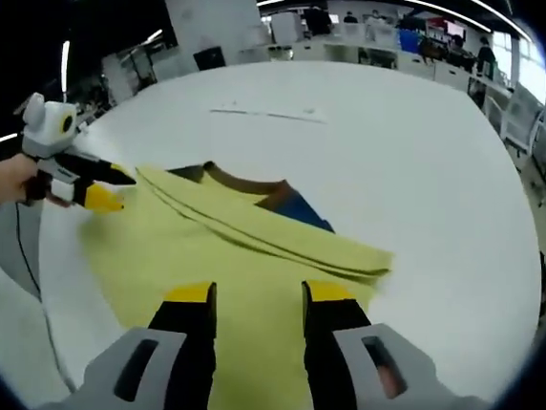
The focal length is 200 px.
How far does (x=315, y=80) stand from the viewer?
503mm

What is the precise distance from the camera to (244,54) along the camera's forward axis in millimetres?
2341

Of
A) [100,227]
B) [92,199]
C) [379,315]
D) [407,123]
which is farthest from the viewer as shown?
[407,123]

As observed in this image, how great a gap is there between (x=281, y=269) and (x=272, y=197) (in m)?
0.081

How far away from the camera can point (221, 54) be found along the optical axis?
7.102ft

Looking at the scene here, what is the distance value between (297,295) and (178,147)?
1.102 feet

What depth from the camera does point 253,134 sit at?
1.068 ft

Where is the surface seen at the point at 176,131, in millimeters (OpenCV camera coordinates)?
(-222, -169, 407)

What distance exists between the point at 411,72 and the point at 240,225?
2.178m

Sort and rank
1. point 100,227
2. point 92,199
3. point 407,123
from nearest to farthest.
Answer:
1. point 92,199
2. point 100,227
3. point 407,123

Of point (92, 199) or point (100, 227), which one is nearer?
point (92, 199)

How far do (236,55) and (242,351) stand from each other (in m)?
3.179

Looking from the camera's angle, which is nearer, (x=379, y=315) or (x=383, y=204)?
(x=379, y=315)

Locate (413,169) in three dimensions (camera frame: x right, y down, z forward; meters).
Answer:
(0.184, -0.043, 0.214)

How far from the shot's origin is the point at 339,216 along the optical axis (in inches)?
7.47

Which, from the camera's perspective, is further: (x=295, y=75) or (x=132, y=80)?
(x=132, y=80)

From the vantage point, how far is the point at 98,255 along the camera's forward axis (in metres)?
0.192

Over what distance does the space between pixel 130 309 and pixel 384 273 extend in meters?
0.228

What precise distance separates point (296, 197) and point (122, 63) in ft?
22.423

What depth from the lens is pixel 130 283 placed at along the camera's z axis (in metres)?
0.163

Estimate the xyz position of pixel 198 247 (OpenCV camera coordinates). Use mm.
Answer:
(-71, 41, 183)

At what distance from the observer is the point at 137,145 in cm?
41.0

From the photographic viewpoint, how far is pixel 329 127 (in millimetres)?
304
